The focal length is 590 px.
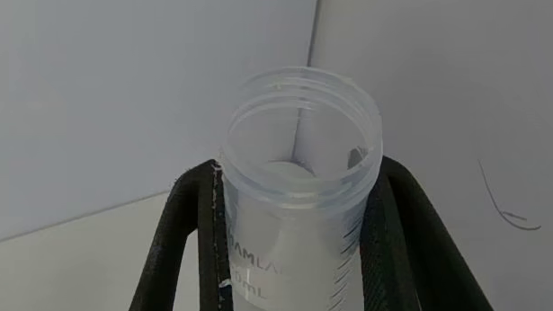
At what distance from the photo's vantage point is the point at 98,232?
30.6 cm

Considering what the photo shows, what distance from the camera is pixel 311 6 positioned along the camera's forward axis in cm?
28.4

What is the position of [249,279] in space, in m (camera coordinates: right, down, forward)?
(-0.006, 0.026, 0.122)

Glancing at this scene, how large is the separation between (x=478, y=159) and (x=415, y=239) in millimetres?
115

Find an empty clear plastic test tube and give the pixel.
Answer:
(297, 230)

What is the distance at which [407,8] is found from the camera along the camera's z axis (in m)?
0.226

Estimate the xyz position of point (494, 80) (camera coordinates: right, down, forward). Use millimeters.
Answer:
(70, -24, 196)

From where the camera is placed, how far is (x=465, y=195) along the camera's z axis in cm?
22.3

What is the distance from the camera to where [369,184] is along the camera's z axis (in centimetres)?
11.2

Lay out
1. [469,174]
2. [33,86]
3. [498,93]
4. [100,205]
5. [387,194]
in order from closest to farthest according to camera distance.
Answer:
1. [387,194]
2. [498,93]
3. [469,174]
4. [33,86]
5. [100,205]

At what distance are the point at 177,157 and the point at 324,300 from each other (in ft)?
0.666

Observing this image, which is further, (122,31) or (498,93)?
(122,31)

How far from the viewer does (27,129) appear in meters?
0.258

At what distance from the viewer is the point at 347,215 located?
4.39 inches

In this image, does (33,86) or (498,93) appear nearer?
(498,93)

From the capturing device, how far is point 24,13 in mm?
222

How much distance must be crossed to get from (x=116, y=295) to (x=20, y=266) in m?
0.054

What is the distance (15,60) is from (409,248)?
0.188 meters
